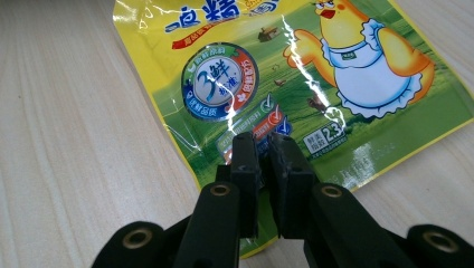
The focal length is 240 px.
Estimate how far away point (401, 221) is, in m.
0.111
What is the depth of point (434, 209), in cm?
11.2
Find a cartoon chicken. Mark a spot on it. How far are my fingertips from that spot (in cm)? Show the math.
Where the fingertips would meet: pixel (255, 152), depth ≈ 11.2 cm
Cartoon chicken: pixel (368, 61), depth ≈ 11.7 cm
Ahead = object depth - fingertip depth = 11.7 - 11.2 = 0.5 cm
Right of the fingertips ≈ 5.5 cm
Down from the fingertips ≈ -4.4 cm
Distance = √(ahead² + right² + down²) = √(0.5² + 5.5² + (-4.4)²) = 7.1 cm
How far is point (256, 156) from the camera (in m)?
0.080
